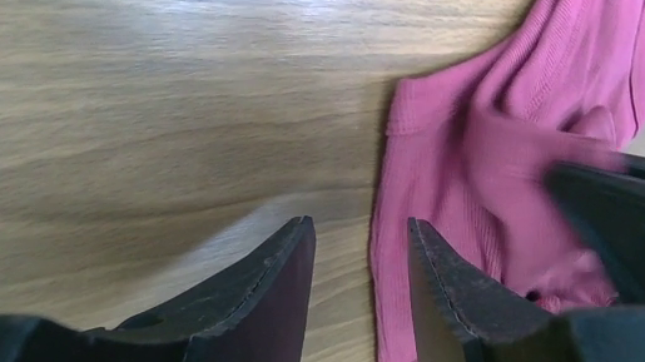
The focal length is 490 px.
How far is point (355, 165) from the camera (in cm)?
18.2
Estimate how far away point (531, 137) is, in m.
0.182
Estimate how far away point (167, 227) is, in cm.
14.3
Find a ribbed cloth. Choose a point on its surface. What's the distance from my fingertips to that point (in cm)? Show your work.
Where the fingertips would meet: at (359, 227), depth ≈ 14.9 cm
Ribbed cloth: at (560, 92), depth ≈ 22.0 cm
Ahead = object depth − fingertip depth = 22.0 − 14.9 = 7.1 cm
Right of the fingertips ≈ 8.7 cm
Down from the fingertips ≈ -5.3 cm
Distance = √(ahead² + right² + down²) = √(7.1² + 8.7² + (-5.3)²) = 12.4 cm
